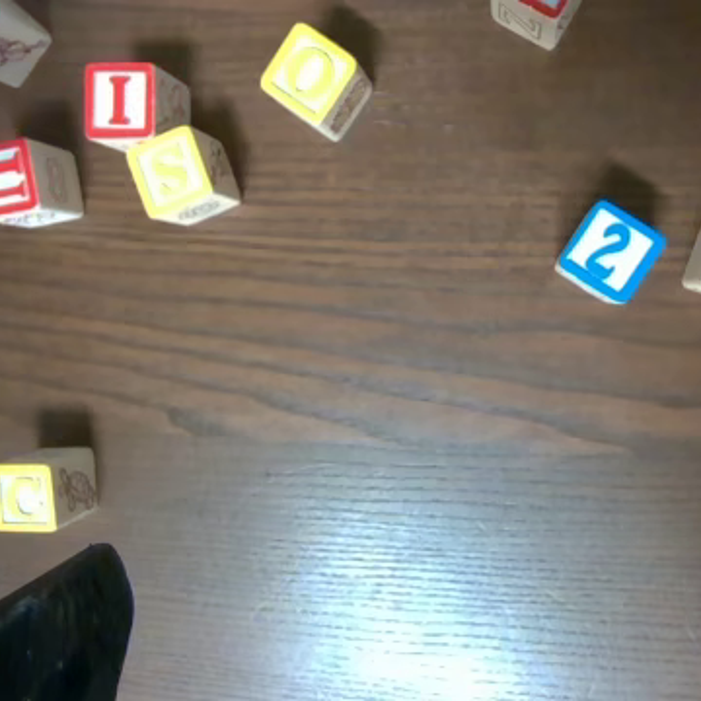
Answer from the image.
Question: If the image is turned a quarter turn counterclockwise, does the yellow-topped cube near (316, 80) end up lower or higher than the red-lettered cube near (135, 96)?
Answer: Higher.

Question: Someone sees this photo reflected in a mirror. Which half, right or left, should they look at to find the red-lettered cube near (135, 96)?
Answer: Right.

